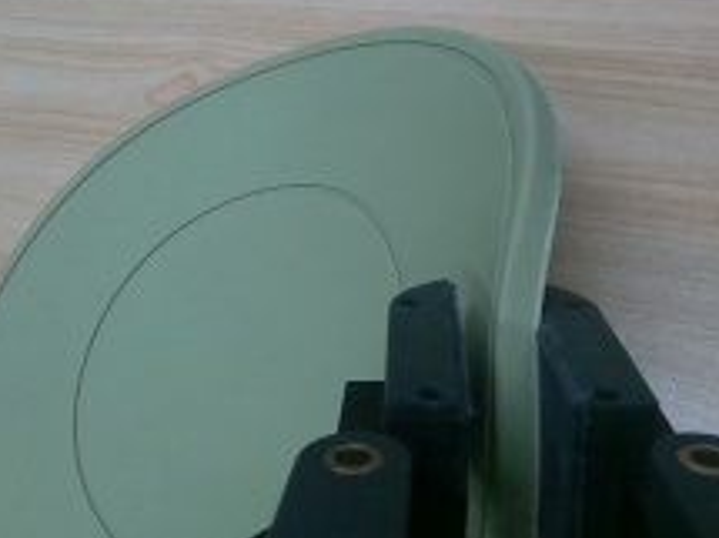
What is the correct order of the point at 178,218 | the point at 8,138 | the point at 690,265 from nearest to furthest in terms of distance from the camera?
1. the point at 690,265
2. the point at 178,218
3. the point at 8,138

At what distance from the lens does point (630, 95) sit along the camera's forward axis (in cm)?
15.1

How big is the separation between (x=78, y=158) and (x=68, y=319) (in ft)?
0.171

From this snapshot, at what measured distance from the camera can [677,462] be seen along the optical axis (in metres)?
0.068

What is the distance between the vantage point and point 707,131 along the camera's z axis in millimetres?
141

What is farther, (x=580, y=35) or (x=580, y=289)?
(x=580, y=35)

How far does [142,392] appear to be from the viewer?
15.5cm

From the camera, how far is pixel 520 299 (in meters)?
0.099

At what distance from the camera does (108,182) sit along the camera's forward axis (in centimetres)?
18.9

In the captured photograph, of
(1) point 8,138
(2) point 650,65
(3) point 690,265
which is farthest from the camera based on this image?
(1) point 8,138

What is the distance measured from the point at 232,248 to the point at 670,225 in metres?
0.093

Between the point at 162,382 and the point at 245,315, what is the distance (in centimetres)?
2.2

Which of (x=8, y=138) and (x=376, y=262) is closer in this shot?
(x=376, y=262)

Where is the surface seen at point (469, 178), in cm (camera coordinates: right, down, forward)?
(2.2, -1.8, 14.2)

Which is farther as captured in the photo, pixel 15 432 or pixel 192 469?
pixel 15 432

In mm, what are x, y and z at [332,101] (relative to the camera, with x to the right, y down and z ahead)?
(-6, -39, 171)

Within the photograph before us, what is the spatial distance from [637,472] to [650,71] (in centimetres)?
10.5

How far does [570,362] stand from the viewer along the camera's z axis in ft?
0.273

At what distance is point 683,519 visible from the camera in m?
0.061

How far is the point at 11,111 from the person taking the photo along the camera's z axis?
0.224 metres

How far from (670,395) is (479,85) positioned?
0.245 ft

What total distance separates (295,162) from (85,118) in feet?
0.251

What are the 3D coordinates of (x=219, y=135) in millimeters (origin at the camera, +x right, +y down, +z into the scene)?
(-33, -32, 182)
